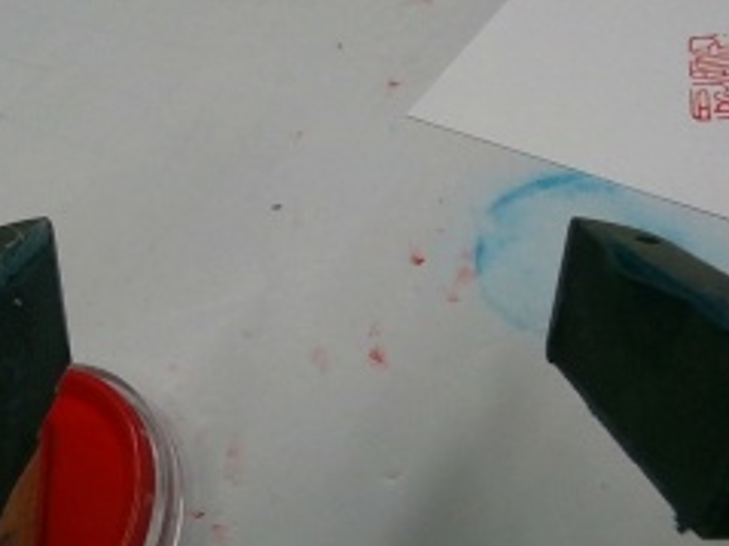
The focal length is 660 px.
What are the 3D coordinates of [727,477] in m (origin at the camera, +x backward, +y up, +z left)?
(-0.078, -0.023, -0.040)

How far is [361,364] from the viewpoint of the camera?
0.530ft

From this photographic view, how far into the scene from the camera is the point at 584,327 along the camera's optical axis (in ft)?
0.338

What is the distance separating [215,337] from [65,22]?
21.4 centimetres

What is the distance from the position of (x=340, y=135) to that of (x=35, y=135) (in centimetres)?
13.3

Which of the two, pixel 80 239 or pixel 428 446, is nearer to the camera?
pixel 428 446

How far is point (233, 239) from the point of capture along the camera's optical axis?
0.195 metres

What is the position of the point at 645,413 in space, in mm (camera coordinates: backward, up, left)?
(-91, -18, -36)

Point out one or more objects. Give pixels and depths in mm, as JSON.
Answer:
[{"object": "dish", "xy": [86, 544], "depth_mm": 134}]

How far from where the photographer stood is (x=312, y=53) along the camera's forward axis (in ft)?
0.785

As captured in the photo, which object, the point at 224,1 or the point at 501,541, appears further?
the point at 224,1

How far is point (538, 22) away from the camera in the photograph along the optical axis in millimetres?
219

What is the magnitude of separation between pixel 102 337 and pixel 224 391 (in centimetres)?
4.6

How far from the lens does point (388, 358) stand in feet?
0.529

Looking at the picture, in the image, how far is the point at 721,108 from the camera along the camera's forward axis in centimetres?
18.2

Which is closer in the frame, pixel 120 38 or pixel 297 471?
pixel 297 471

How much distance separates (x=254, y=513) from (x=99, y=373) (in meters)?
0.053

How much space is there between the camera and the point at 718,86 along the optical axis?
7.34 inches
